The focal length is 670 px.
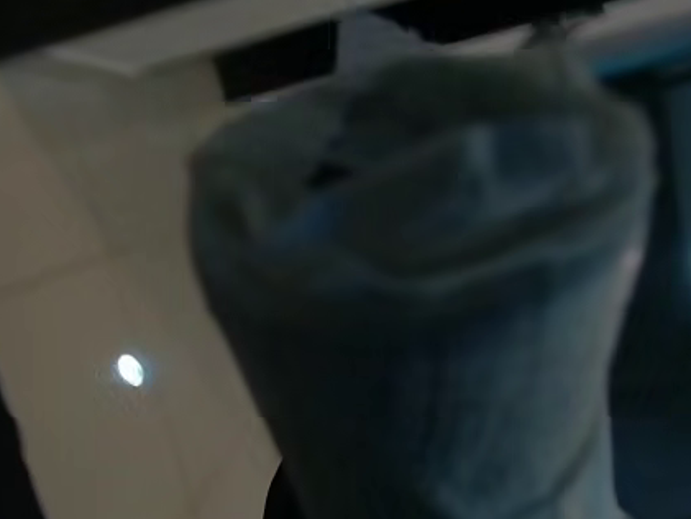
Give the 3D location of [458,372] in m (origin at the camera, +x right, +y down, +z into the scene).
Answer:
(0.010, 0.010, 0.060)

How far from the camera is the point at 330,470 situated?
68mm

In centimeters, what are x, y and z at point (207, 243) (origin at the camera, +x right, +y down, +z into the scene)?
(-1.4, -0.1, 6.7)

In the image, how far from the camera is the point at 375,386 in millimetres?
62

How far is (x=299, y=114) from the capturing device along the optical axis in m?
0.069

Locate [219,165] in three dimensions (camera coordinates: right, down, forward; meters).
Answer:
(-0.013, -0.009, 0.068)

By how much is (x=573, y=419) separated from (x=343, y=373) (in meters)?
0.023

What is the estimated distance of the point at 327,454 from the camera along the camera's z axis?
0.067 m

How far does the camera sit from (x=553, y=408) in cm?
6.3

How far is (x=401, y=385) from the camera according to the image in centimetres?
6.1

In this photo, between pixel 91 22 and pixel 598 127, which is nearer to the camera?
pixel 598 127

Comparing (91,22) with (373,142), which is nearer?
(373,142)

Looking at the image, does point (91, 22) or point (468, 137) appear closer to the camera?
point (468, 137)

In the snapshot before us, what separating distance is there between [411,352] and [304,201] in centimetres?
1.7

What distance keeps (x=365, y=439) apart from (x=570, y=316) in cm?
2.3

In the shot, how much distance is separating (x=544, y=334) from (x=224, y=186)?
0.034m

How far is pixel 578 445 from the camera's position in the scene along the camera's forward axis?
65 mm

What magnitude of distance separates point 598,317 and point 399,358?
1.9cm

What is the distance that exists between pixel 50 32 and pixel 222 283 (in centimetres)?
110.3

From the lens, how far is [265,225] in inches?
2.52

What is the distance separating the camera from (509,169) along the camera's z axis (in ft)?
0.197
